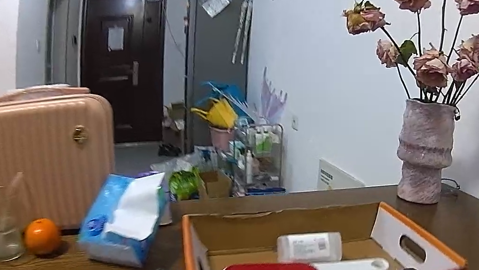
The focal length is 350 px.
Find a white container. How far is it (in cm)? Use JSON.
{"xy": [316, 246], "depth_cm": 47.3}
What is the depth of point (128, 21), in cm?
394.6
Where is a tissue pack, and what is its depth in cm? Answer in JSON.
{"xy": [117, 231], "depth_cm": 43.7}
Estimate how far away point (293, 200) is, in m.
0.778
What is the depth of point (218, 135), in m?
2.793
